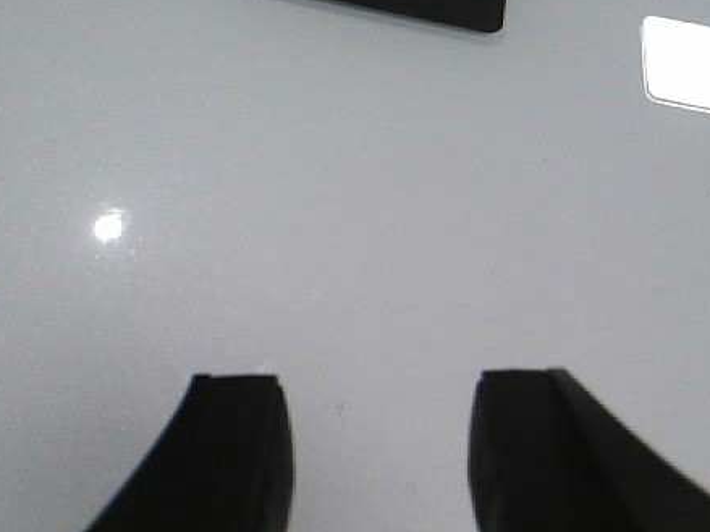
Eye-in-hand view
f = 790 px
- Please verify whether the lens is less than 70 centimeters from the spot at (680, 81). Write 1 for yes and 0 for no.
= 1
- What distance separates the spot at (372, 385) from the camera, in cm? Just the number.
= 36.3
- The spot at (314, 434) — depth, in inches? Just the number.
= 13.7
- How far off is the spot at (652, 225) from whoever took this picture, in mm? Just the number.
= 429
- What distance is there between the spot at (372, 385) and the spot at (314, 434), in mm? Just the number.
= 35
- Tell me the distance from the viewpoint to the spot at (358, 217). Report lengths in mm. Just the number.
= 407
